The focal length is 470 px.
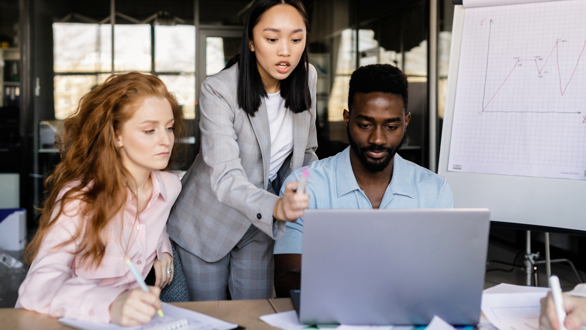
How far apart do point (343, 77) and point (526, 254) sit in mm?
2823

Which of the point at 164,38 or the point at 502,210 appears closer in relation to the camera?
the point at 502,210

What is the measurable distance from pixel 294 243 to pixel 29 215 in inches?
168

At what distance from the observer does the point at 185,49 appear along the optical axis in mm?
5133

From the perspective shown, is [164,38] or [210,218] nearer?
[210,218]

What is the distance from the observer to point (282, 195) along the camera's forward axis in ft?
5.00

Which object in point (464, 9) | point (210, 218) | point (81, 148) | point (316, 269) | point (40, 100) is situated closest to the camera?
point (316, 269)

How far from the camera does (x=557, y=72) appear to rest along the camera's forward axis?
177 cm

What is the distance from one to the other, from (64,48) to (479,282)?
508cm

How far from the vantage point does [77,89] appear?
502 cm

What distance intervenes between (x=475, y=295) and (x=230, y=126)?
881mm

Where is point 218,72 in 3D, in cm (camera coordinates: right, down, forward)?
(-25, -31, 159)

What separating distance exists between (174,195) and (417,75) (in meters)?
3.67

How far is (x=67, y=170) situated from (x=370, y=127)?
0.92 m

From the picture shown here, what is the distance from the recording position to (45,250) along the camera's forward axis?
1131 mm

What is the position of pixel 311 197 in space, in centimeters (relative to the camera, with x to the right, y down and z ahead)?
(6, 11, 157)

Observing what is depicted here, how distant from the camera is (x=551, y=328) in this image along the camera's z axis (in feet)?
3.05

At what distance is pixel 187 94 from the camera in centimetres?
517

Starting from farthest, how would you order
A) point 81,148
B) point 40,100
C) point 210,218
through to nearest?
point 40,100 > point 210,218 > point 81,148

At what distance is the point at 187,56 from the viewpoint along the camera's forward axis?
5.14 metres

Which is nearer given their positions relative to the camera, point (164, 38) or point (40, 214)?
point (40, 214)

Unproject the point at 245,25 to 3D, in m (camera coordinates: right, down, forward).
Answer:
(-0.15, -0.44, 1.51)

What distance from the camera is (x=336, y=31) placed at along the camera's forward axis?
17.0ft
